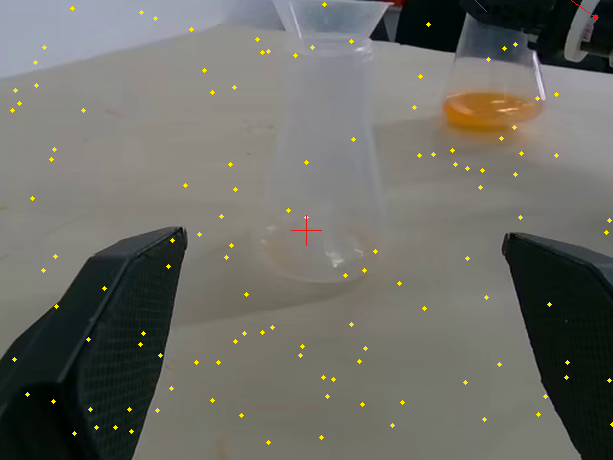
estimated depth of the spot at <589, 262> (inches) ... 2.9
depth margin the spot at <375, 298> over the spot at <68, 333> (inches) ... 7.3
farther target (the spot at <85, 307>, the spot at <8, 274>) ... spot at <8, 274>
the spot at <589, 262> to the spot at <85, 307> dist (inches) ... 3.0
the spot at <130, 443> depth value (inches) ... 2.9
